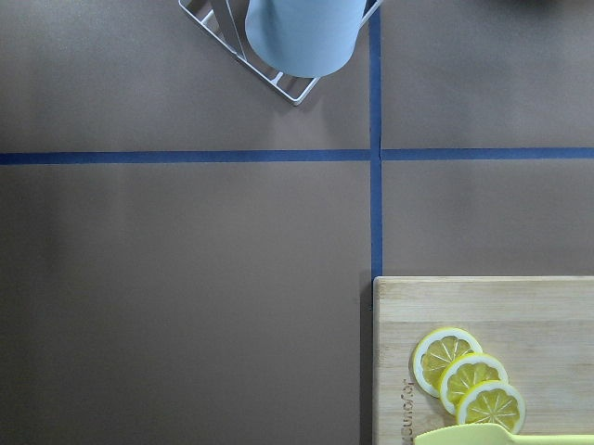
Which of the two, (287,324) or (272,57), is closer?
(272,57)

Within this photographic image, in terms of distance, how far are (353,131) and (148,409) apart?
0.299 m

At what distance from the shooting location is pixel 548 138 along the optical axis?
0.375 meters

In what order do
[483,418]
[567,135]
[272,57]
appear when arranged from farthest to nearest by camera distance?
[567,135]
[483,418]
[272,57]

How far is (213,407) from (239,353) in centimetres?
5.2

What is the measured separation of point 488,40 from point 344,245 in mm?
218

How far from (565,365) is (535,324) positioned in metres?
0.044

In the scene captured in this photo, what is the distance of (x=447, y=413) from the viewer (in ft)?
1.177

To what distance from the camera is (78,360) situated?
14.66 inches

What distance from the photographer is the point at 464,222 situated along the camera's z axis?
375mm

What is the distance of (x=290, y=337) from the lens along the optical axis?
1.226ft

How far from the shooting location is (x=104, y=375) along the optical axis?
14.66 inches

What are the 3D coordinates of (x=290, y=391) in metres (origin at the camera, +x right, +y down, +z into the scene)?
(-0.006, 0.144, 0.373)

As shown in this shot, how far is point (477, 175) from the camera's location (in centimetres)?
37.5

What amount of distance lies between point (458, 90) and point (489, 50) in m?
0.045

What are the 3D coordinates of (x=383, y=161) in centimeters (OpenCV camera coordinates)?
(7.5, -5.5, 37.5)

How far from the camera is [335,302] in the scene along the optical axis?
374 millimetres

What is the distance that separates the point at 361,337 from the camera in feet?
1.226

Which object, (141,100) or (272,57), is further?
(141,100)

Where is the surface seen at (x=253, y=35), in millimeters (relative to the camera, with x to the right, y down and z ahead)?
(-27, -119, 272)

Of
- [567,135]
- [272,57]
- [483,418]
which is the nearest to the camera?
[272,57]

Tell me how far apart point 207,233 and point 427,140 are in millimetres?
207
